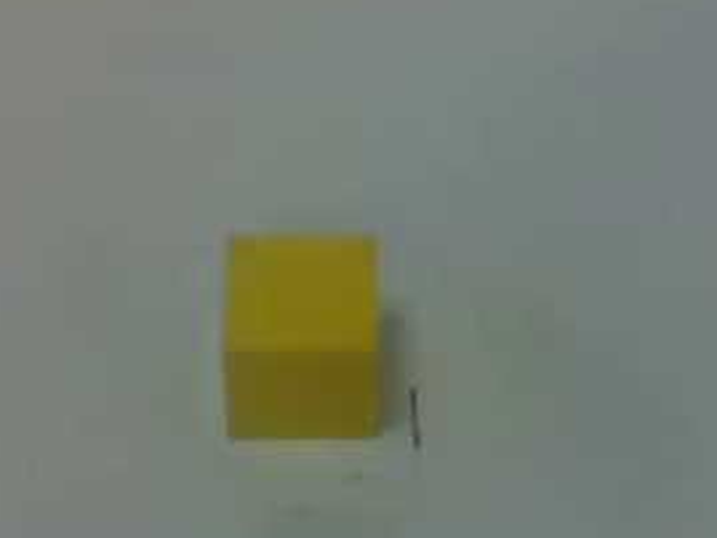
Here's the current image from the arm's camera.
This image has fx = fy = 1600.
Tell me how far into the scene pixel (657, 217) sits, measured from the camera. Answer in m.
Maybe 0.497m.
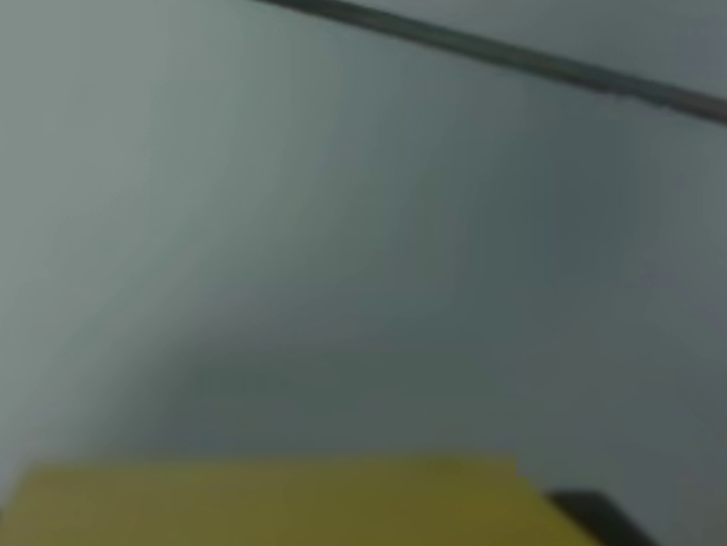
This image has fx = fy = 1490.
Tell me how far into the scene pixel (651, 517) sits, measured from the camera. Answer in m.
Maybe 0.176m.
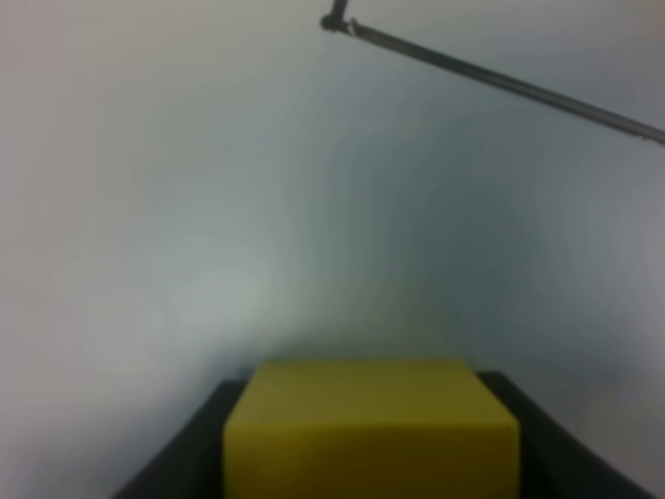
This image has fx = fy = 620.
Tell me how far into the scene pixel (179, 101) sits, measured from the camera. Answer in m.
Maybe 0.123m.
